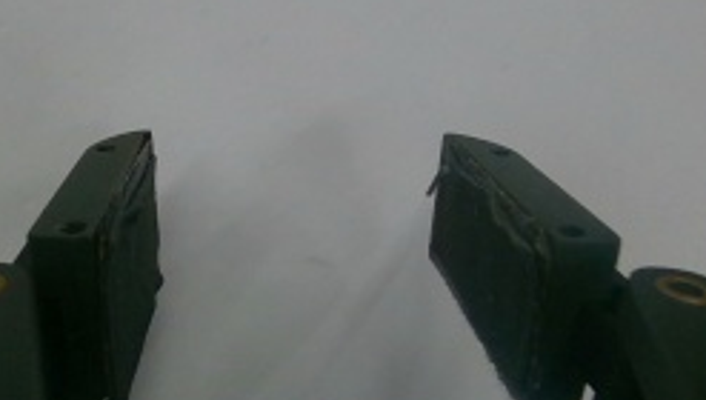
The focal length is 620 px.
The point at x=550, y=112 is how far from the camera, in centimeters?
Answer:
15.5 centimeters
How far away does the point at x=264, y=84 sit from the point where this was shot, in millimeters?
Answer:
133 millimeters
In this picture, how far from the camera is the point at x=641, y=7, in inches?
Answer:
6.9 inches
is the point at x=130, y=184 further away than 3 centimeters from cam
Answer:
Yes
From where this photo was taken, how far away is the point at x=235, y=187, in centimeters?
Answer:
12.5 centimeters
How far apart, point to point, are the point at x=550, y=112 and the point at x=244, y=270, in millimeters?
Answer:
83 millimeters
